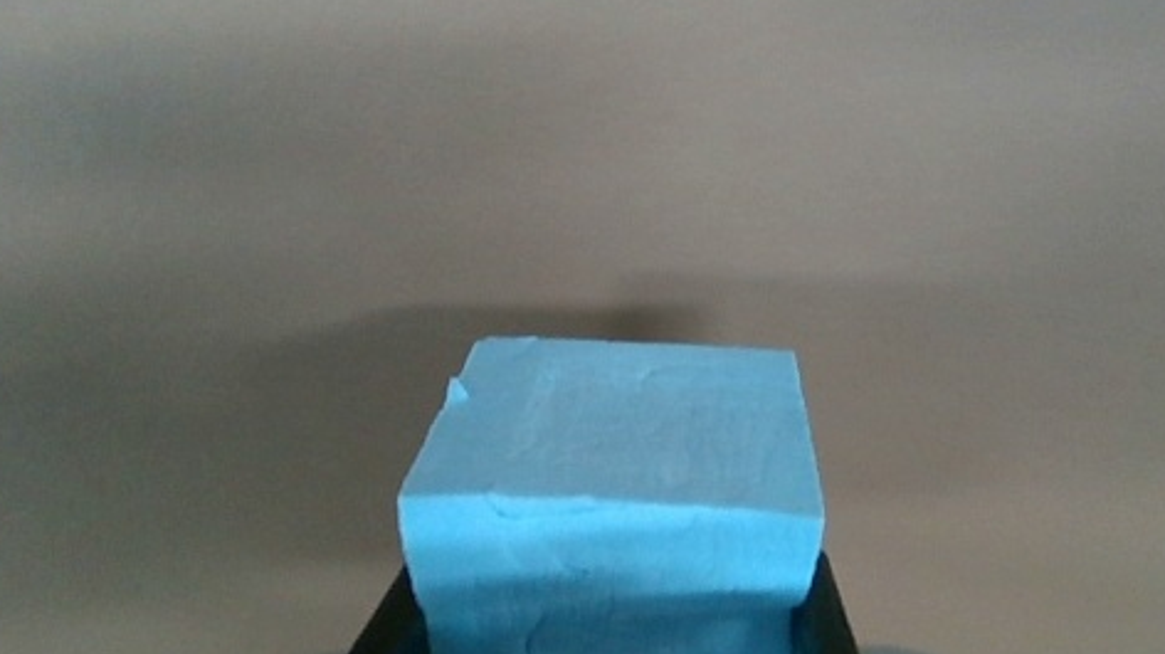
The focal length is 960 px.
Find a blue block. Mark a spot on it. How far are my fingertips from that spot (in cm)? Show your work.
Where the fingertips would meet: pixel (617, 595), depth ≈ 16.4 cm
Blue block: pixel (610, 502), depth ≈ 13.0 cm
Forward = object depth − fingertip depth = 13.0 − 16.4 = -3.4 cm
Right of the fingertips ≈ 0.1 cm
Down from the fingertips ≈ -2.5 cm
Total distance = √(forward² + right² + down²) = √((-3.4)² + 0.1² + (-2.5)²) = 4.2 cm
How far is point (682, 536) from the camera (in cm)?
13.2
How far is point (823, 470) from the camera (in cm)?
25.2
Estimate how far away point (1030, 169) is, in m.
0.23
